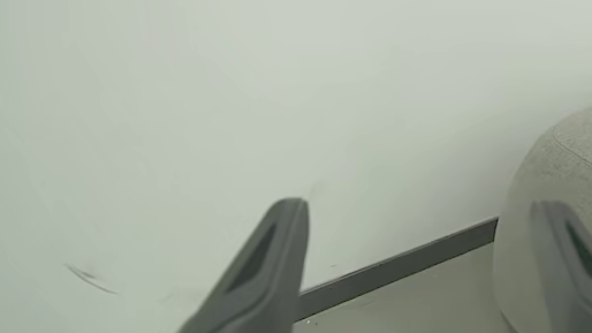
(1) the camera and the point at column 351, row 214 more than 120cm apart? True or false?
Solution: false
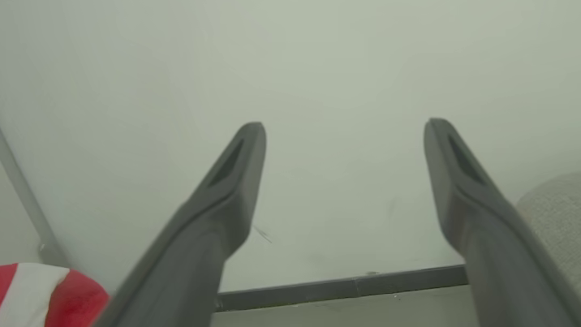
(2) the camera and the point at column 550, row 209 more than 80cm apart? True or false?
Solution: false
